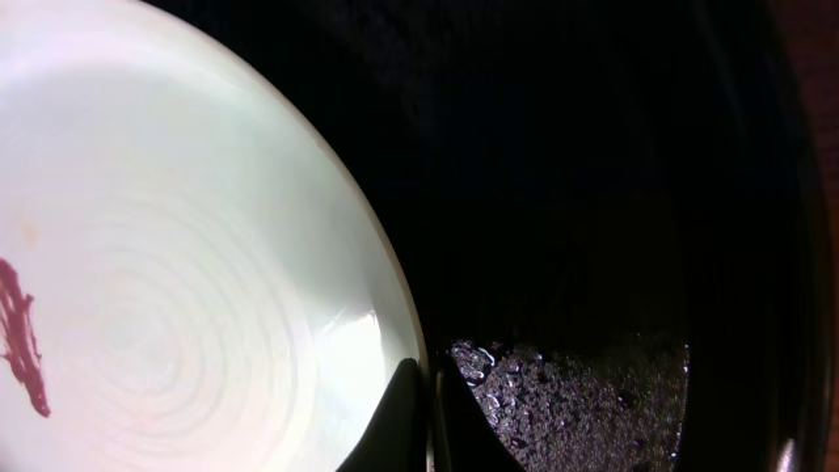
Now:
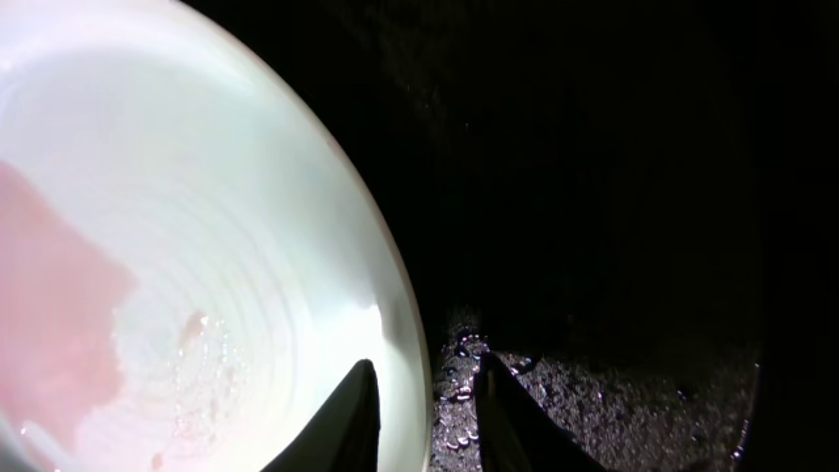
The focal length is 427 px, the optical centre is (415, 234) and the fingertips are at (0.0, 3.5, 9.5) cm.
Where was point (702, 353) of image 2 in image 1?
[637, 362]
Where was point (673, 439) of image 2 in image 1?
[616, 444]
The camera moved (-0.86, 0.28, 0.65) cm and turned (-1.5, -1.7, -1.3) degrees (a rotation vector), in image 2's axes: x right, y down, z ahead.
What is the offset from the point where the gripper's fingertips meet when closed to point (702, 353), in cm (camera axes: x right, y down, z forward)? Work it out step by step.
Same point in image 1: (637, 362)
Lens distortion: small
Without the rotation = (637, 362) rotated by (1.5, 1.7, 1.3) degrees = (649, 357)
Disparity in x = 649 - 702 = -53 px
Pixels from centre = 649 - 415 = 234 px
Depth = (focal length * move right - pixels from centre * move ahead) / disparity = (427 * (-0.86) - 234 * 0.65) / (-53) = (-367.22 - 152.1) / (-53) = -519.32 / (-53) = 9.8 cm
Right of the camera = (x - centre x) * depth / focal length = (702 - 415) * 9.8 / 427 = 6.6 cm
Down from the camera = (y - centre y) * depth / focal length = (353 - 234) * 9.8 / 427 = 2.7 cm
From the fingertips = (right, down, depth) - fingertips = (6.6, 2.7, 9.8) - (0.0, 3.5, 9.5) = (6.6, -0.8, 0.3) cm
Between the fingers? no
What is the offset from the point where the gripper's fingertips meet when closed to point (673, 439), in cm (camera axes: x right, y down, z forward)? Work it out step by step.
Same point in image 1: (616, 444)
Lens distortion: small
Without the rotation = (616, 444) rotated by (1.5, 1.7, 1.3) degrees = (624, 438)
Disparity in x = 624 - 673 = -49 px
Pixels from centre = 624 - 415 = 209 px
Depth = (focal length * move right - pixels from centre * move ahead) / disparity = (427 * (-0.86) - 209 * 0.65) / (-49) = (-367.22 - 135.85) / (-49) = -503.07 / (-49) = 10.3 cm
Right of the camera = (x - centre x) * depth / focal length = (673 - 415) * 10.3 / 427 = 6.2 cm
Down from the camera = (y - centre y) * depth / focal length = (439 - 234) * 10.3 / 427 = 4.9 cm
From the fingertips = (right, down, depth) - fingertips = (6.2, 4.9, 10.3) - (0.0, 3.5, 9.5) = (6.2, 1.4, 0.8) cm
Between the fingers? no
